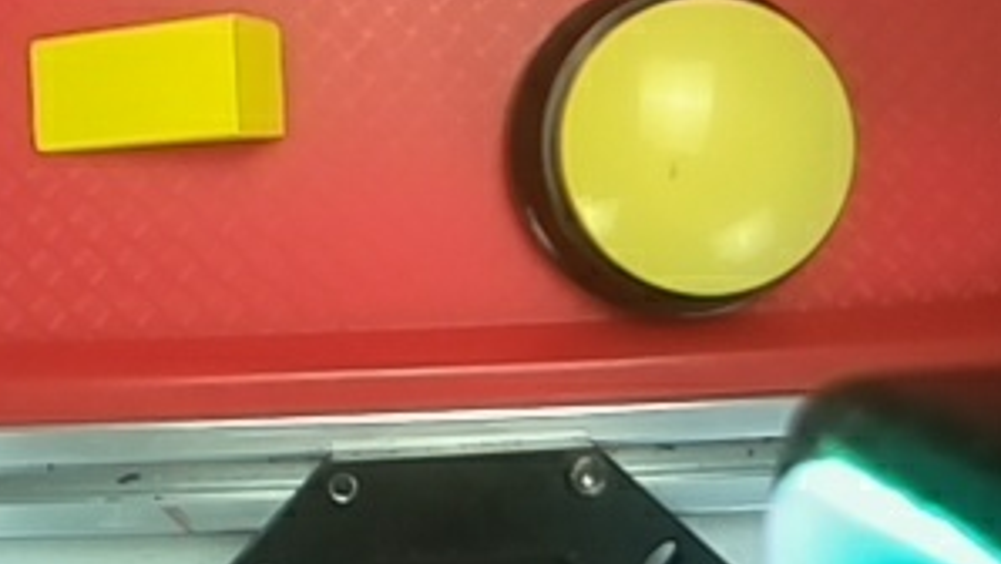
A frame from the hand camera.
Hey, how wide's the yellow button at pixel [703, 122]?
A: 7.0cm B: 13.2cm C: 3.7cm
A
